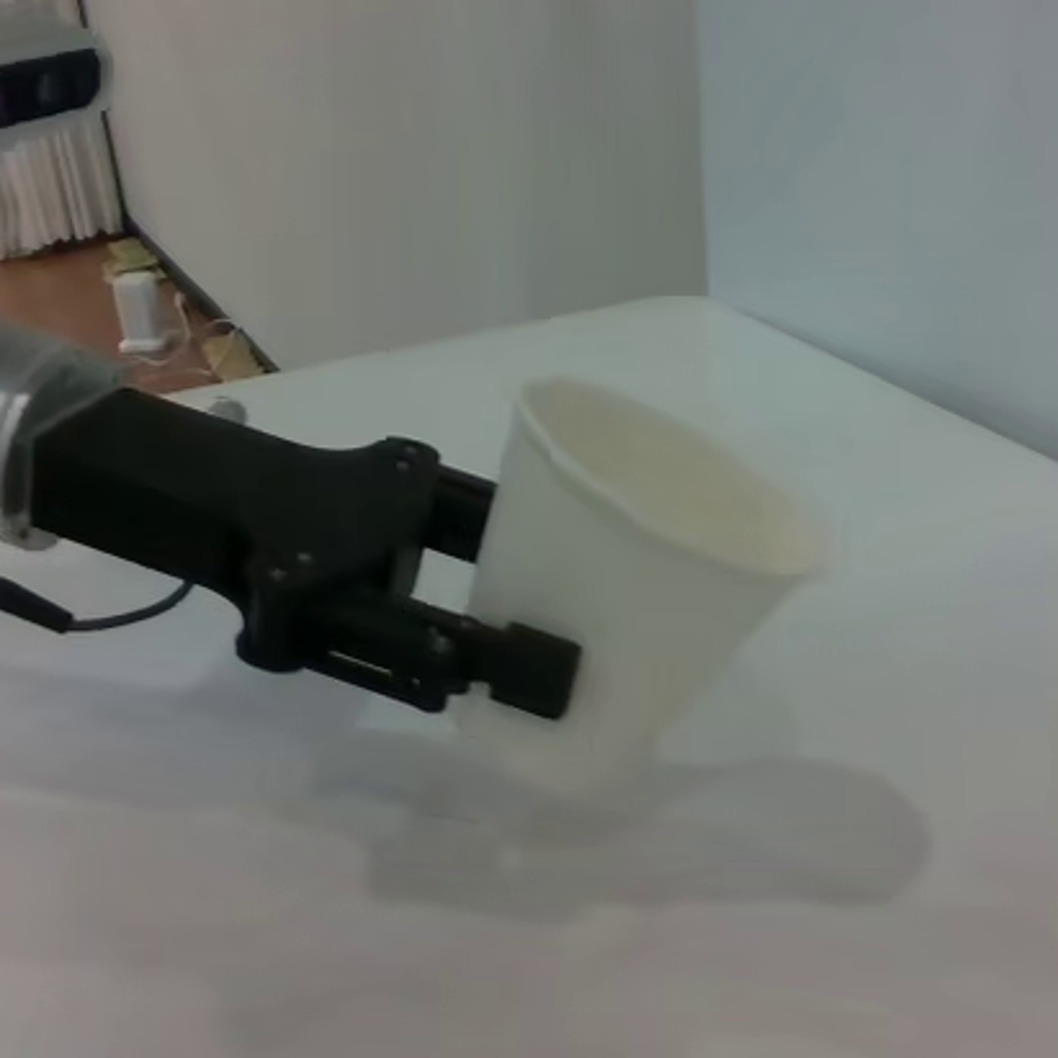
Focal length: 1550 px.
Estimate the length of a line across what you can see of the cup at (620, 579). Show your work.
Real size ≈ 9.4 cm
Opposite edges: (521, 778), (695, 431)
Apparent size = √((695 - 521)² + (778 - 431)²) = 388 px
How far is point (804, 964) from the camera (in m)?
0.36
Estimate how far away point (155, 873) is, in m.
0.40
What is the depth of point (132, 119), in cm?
275.9
